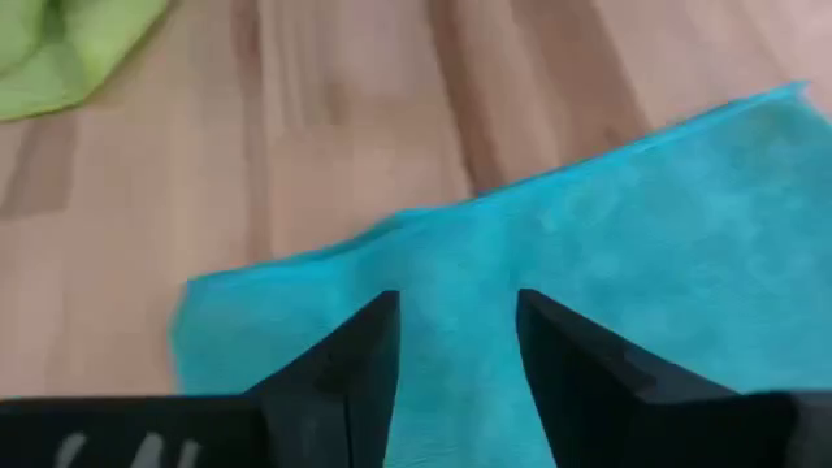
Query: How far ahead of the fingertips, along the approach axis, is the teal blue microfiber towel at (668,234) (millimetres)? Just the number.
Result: 66
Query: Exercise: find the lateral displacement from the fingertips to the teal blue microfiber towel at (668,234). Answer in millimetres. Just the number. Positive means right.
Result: +91
